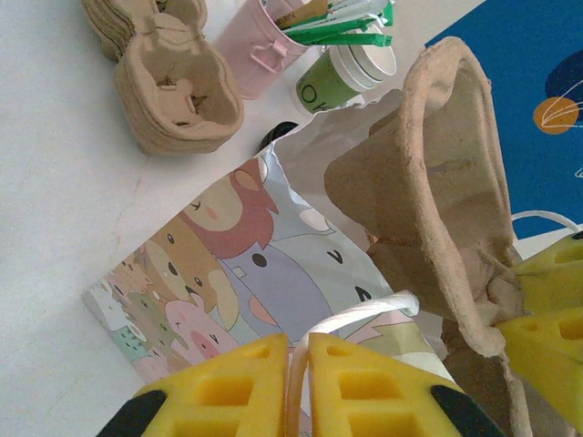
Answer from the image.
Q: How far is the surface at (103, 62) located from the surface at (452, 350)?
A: 15.9in
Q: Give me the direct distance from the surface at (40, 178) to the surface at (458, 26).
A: 27.3in
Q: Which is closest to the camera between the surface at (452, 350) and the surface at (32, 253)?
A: the surface at (452, 350)
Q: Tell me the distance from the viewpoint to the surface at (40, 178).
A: 11.6in
